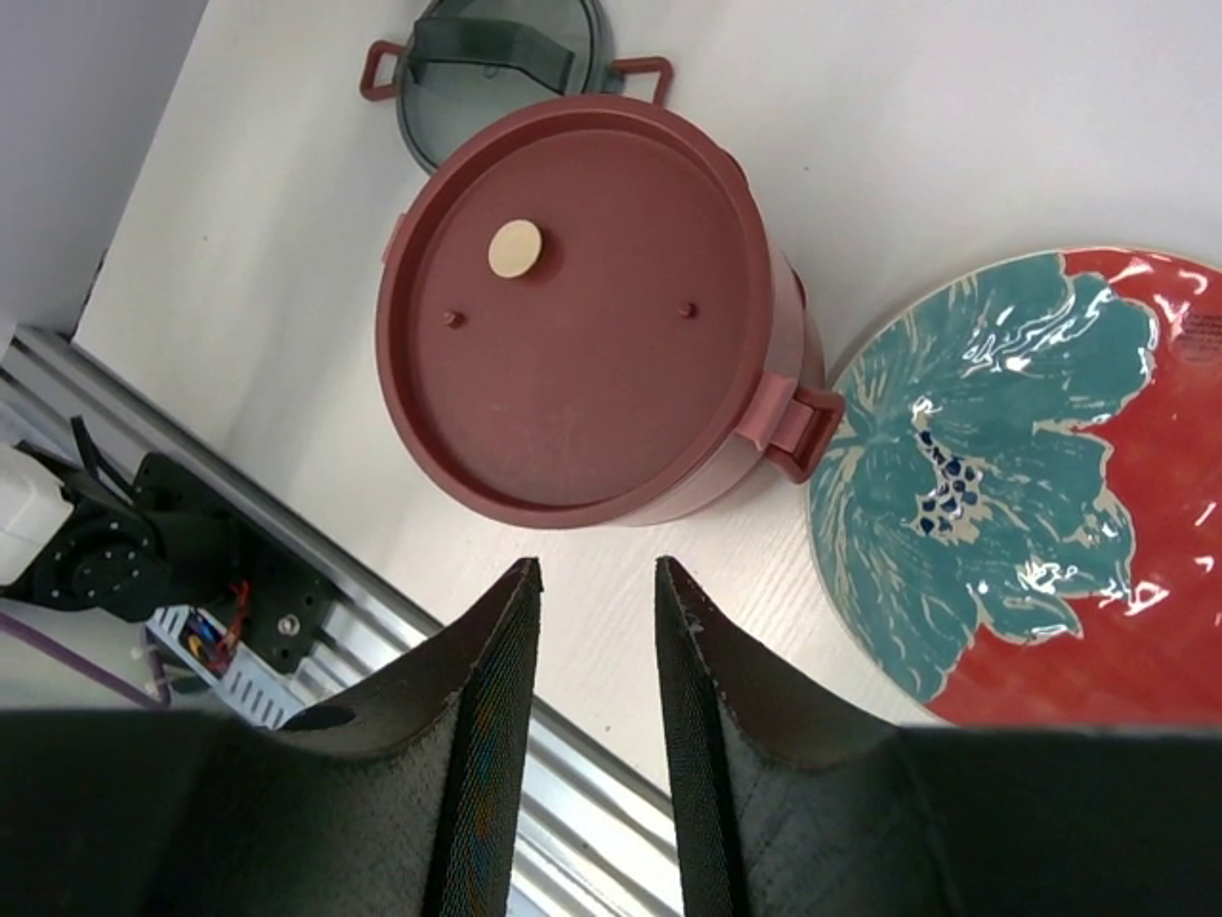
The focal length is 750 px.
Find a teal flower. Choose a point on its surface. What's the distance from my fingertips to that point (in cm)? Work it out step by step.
Where the fingertips would meet: pixel (592, 566), depth ≈ 14.9 cm
Teal flower: pixel (965, 511), depth ≈ 33.7 cm
Forward = object depth − fingertip depth = 33.7 − 14.9 = 18.8 cm
Right of the fingertips ≈ 16.4 cm
Down from the fingertips ≈ 0.1 cm
Straight-line distance = √(forward² + right² + down²) = √(18.8² + 16.4² + 0.1²) = 24.9 cm
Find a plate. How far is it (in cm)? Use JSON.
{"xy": [1016, 488], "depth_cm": 33.0}
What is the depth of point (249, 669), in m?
0.505
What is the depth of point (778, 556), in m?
0.378
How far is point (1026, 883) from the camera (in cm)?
3.0
